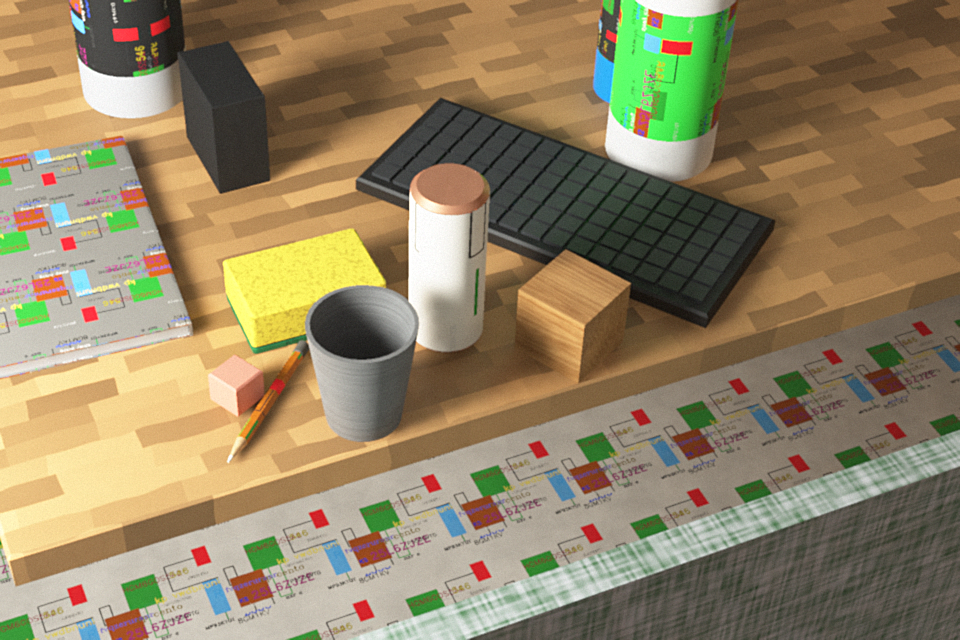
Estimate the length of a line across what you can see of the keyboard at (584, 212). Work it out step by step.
Actual size ≈ 30.1 cm
Endpoints: (397, 139), (741, 274)
Size in pixels = sqrt((741 - 397)^2 + (274 - 139)^2) = 370 px
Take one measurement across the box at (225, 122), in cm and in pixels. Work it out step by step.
Actual size ≈ 11.6 cm
Endpoints: (217, 43), (233, 190)
Size in pixels = sqrt((233 - 217)^2 + (190 - 43)^2) = 148 px
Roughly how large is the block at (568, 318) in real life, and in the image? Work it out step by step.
Actual size ≈ 7.7 cm
Endpoints: (543, 363), (597, 267)
Size in pixels = sqrt((597 - 543)^2 + (363 - 267)^2) = 110 px
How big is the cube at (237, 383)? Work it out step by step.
Actual size ≈ 3.7 cm
Endpoints: (215, 401), (257, 368)
Size in pixels = sqrt((257 - 215)^2 + (401 - 368)^2) = 53 px
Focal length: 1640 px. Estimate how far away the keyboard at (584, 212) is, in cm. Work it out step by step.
Depth = focal length * actual size / size in pixels = 1640 * 30.1 / 370 = 133.4 cm
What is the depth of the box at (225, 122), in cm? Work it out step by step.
Depth = focal length * actual size / size in pixels = 1640 * 11.6 / 148 = 128.5 cm
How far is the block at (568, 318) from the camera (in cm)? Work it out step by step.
Depth = focal length * actual size / size in pixels = 1640 * 7.7 / 110 = 114.8 cm
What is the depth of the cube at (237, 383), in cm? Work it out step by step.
Depth = focal length * actual size / size in pixels = 1640 * 3.7 / 53 = 114.5 cm
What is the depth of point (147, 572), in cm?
218.9
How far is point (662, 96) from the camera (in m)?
1.256
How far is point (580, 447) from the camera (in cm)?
238.3
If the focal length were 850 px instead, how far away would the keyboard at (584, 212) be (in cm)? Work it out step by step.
Depth = focal length * actual size / size in pixels = 850 * 30.1 / 370 = 69.1 cm
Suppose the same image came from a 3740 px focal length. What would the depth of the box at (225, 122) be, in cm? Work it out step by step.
Depth = focal length * actual size / size in pixels = 3740 * 11.6 / 148 = 293.1 cm
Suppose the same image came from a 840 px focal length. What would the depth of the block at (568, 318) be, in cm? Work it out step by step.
Depth = focal length * actual size / size in pixels = 840 * 7.7 / 110 = 58.8 cm
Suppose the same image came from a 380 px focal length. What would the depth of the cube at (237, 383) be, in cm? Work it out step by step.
Depth = focal length * actual size / size in pixels = 380 * 3.7 / 53 = 26.5 cm
